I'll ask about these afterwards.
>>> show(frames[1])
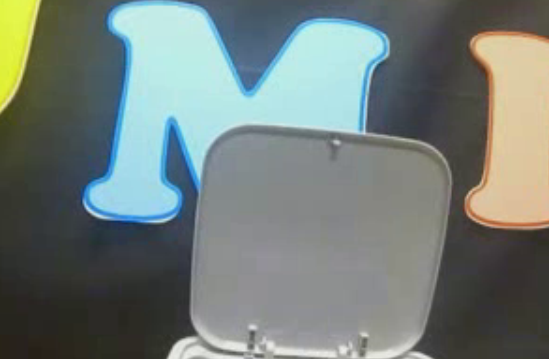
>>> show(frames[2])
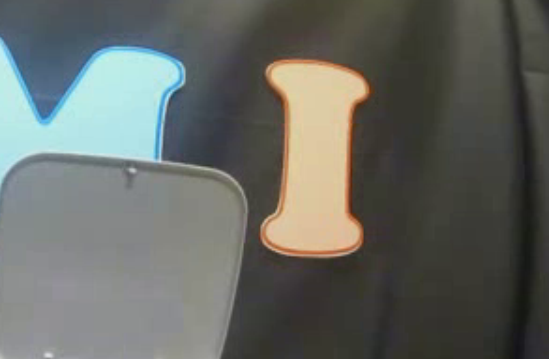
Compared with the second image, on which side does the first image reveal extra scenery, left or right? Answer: left
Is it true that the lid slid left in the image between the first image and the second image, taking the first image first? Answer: yes
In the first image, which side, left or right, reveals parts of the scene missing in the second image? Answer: left
